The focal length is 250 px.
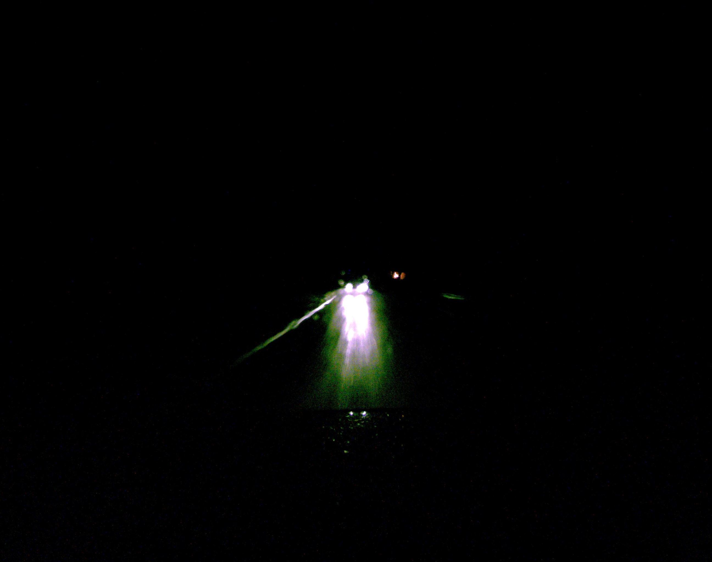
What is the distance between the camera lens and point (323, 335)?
7.93 metres

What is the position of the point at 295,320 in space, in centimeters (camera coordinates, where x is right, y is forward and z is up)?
(-251, 1007, -148)

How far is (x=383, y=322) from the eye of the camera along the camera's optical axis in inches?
393

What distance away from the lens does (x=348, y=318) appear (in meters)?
11.2

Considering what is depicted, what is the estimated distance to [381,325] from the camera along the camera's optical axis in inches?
375

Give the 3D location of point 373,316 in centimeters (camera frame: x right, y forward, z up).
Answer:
(74, 1164, -152)

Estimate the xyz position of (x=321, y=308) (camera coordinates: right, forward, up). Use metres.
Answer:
(-2.23, 15.60, -1.55)

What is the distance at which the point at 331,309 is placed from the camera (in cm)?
1481

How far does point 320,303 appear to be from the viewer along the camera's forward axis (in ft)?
54.8

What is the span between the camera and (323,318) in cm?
1165

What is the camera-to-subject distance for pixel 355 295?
28.1 metres

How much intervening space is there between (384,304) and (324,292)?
1387 cm

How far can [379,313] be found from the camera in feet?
42.0

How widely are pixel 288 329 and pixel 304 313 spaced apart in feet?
11.2
